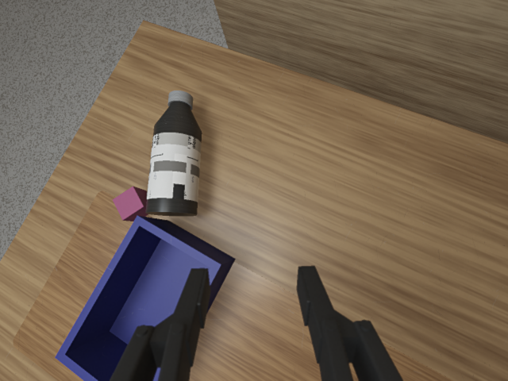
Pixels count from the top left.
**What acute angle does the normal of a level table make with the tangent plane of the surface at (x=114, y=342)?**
0 degrees

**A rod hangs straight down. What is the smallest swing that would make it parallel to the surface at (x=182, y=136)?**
55 degrees

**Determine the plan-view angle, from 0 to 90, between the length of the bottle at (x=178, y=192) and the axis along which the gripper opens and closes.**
88 degrees

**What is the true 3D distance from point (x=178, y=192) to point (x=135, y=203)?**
2.6 inches

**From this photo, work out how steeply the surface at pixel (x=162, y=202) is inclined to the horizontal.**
3 degrees

